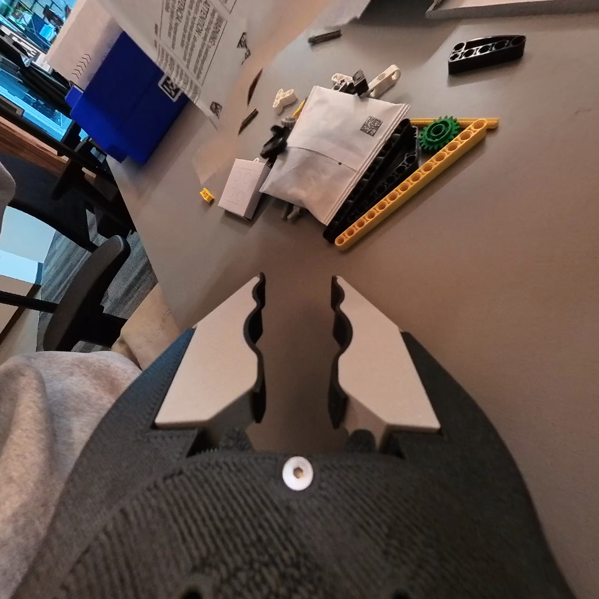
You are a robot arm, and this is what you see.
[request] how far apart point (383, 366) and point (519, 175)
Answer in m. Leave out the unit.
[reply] 0.130
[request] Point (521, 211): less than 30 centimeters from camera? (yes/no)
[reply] Yes
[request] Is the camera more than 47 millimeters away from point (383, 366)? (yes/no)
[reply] Yes
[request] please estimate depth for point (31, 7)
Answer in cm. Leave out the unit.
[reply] 337.1
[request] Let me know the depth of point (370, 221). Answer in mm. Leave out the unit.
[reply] 155
